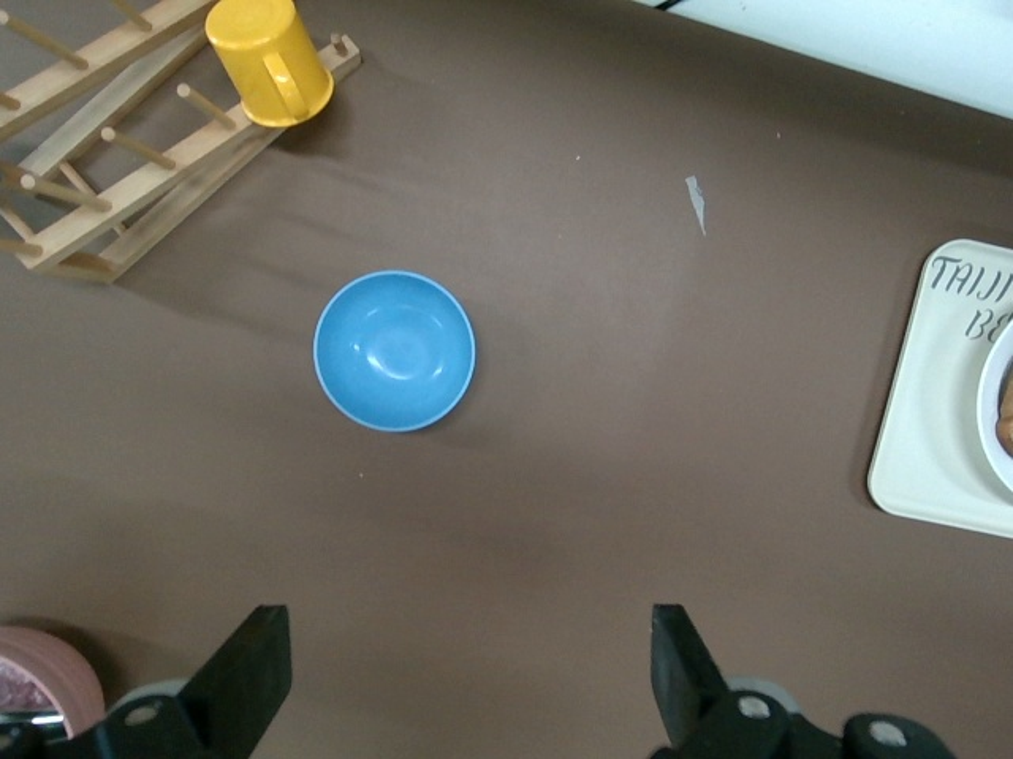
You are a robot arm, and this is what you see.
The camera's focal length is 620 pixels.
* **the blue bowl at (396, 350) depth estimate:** 54.7 centimetres
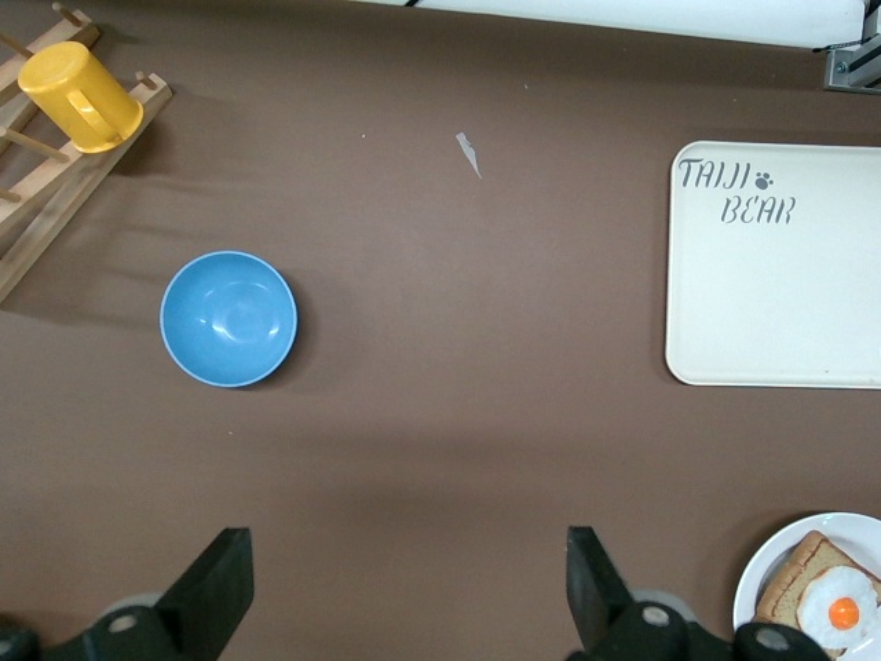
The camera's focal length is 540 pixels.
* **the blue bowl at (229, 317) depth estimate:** 55.7 centimetres
